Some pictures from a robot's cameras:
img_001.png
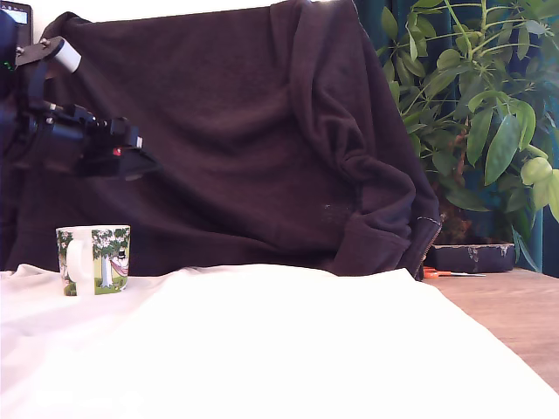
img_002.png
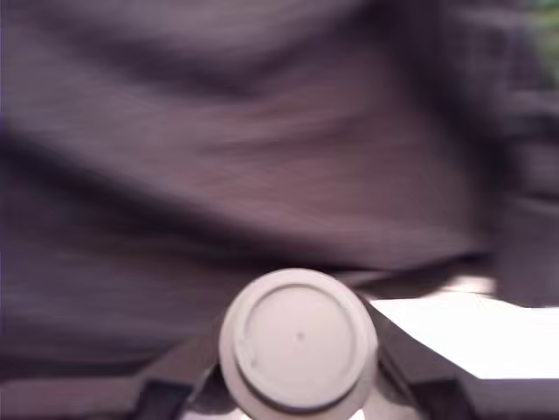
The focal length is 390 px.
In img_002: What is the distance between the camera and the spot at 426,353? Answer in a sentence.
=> It's about 8.7 cm away.
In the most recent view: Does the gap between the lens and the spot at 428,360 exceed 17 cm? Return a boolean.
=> false
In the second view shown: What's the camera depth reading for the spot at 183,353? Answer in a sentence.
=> The depth is 9.0 cm.
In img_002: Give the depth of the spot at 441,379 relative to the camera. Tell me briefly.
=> About 7.5 cm from the camera.
